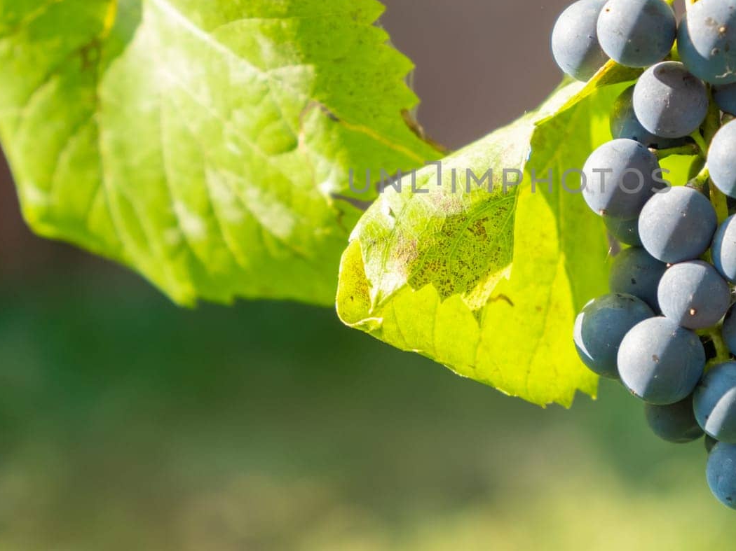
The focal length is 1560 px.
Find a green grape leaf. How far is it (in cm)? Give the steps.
Location: (490, 254)
Edges: (425, 355), (604, 89)
Apparent span = √((604 − 425)² + (355 − 89)²) = 321 px
Actual span ≈ 6.8 cm
Distance = focal length × actual span / apparent span = 1560 × 6.8 / 321 = 33.0 cm
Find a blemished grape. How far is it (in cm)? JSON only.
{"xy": [723, 38], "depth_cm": 28.6}
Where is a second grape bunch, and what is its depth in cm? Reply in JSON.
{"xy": [726, 214], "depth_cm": 30.7}
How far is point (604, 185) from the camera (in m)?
0.303
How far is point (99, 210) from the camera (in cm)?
41.3
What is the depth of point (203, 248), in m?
0.407
